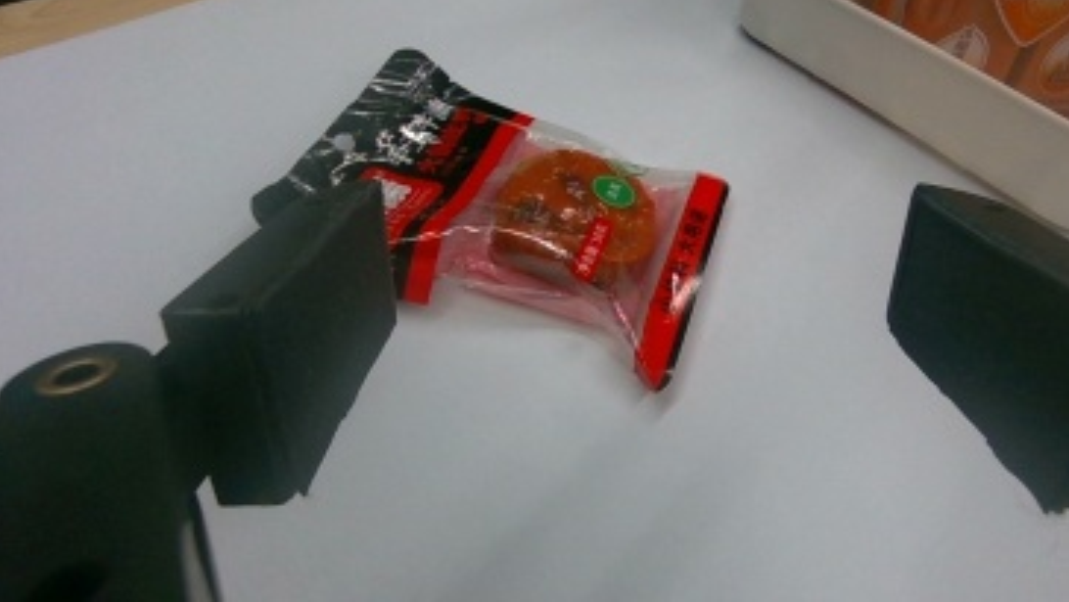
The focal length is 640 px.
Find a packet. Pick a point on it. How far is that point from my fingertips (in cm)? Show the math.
Where the fingertips would meet: pixel (630, 222), depth: about 10.8 cm
Packet: pixel (568, 230), depth: about 22.4 cm
Forward = object depth - fingertip depth = 22.4 - 10.8 = 11.6 cm
Right of the fingertips: about -1.7 cm
Down from the fingertips: about -0.2 cm
Distance = sqrt(forward^2 + right^2 + down^2) = sqrt(11.6^2 + (-1.7)^2 + (-0.2)^2) = 11.7 cm
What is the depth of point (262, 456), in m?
0.066
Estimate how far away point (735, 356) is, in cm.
22.6
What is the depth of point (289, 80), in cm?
28.7
